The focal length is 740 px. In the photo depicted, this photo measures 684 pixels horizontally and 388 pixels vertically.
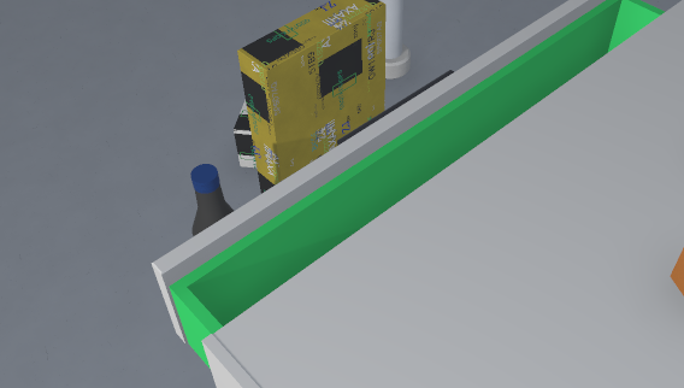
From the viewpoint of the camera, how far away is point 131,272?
102.9 centimetres

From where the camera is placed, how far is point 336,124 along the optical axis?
3.280ft

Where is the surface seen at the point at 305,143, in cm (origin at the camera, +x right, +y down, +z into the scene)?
(-4.8, -6.6, 97.4)

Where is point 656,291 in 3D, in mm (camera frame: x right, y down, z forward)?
(181, 56, 425)

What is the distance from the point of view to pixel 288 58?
86.2 centimetres

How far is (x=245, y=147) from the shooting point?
3.696ft

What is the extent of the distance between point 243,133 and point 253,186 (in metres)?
0.08

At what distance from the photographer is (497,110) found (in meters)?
0.62

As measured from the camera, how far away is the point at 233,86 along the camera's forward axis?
1.29 m

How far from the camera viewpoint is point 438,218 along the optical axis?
468 millimetres

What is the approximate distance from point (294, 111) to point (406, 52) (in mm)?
428

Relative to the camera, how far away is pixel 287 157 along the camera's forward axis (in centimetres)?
96.3

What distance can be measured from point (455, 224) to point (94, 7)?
4.003ft

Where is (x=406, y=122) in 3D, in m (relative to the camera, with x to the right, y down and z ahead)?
(0.048, -0.053, 0.552)

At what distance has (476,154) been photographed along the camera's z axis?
1.657 feet
